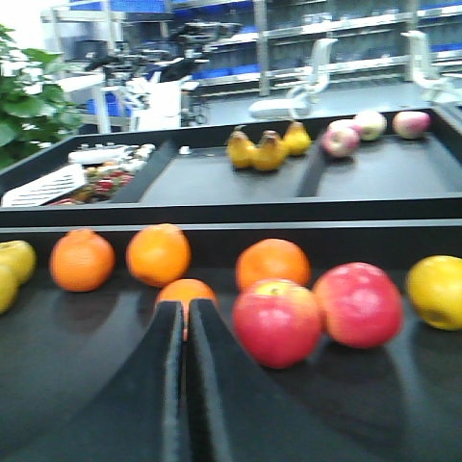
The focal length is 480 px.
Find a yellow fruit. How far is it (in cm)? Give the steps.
Location: (448, 288)
Endpoints: (449, 256), (449, 329)
Span in the image = 329 - 256 = 73 px
Physical span ~ 8.3 cm
Depth = focal length * physical span / span in the image = 480 * 8.3 / 73 = 54.6 cm
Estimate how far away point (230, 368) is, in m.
0.085
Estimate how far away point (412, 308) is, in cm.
60.9
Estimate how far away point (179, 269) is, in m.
0.717
